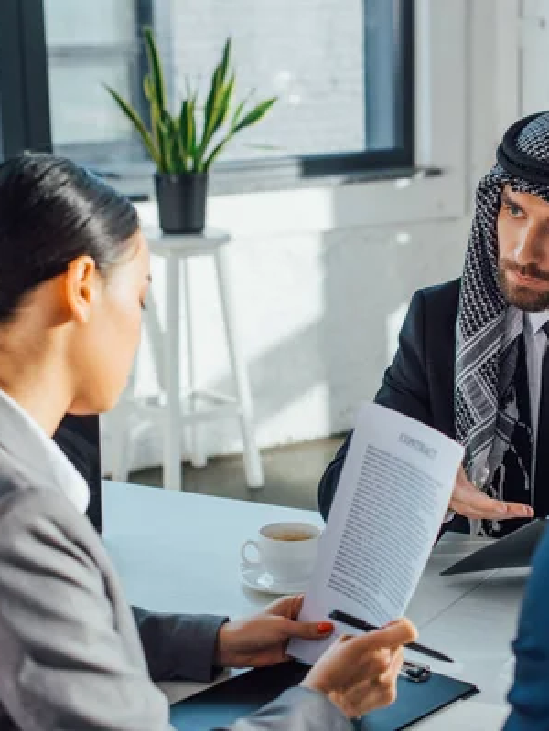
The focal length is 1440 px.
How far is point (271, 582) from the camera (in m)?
1.881
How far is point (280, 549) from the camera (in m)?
1.875
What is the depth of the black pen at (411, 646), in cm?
164.2
